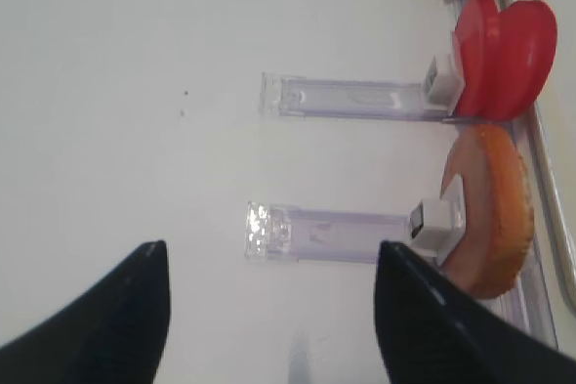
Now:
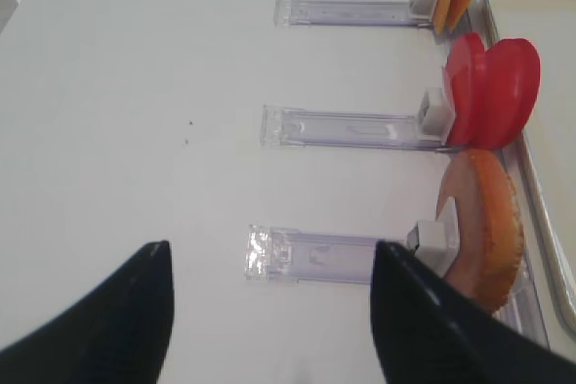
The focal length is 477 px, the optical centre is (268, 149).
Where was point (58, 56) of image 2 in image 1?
[45, 22]
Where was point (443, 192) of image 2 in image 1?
[450, 169]
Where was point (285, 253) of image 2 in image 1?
[285, 231]
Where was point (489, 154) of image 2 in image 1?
[500, 130]
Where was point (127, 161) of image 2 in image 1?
[120, 135]
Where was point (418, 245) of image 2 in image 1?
[422, 225]
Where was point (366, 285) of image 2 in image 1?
[368, 263]
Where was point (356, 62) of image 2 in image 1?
[360, 24]
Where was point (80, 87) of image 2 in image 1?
[69, 56]
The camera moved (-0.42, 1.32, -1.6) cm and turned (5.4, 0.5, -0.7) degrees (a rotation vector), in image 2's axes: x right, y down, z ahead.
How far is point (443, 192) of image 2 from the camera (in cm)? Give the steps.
Same point in image 1: (450, 169)
Lens distortion: small
With the camera's turn undone = (450, 169) rotated by (-5.4, -0.5, 0.7) degrees = (446, 216)
Shift in y = 216 - 192 = 24 px
Pixels from centre = 216 - 149 = 67 px
Depth = (focal length * move down - pixels from centre * move ahead) / shift = (477 * 1.32 - 67 * (-1.6)) / 24 = (629.64 - (-107.2)) / 24 = 736.84 / 24 = 30.7 cm
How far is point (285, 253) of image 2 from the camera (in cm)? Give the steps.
Same point in image 1: (285, 231)
Lens distortion: small
With the camera's turn undone = (285, 231) rotated by (-5.4, -0.5, 0.7) degrees = (280, 278)
Shift in y = 278 - 253 = 25 px
Pixels from centre = 278 - 149 = 129 px
Depth = (focal length * move down - pixels from centre * move ahead) / shift = (477 * 1.32 - 129 * (-1.6)) / 25 = (629.64 - (-206.4)) / 25 = 836.04 / 25 = 33.4 cm
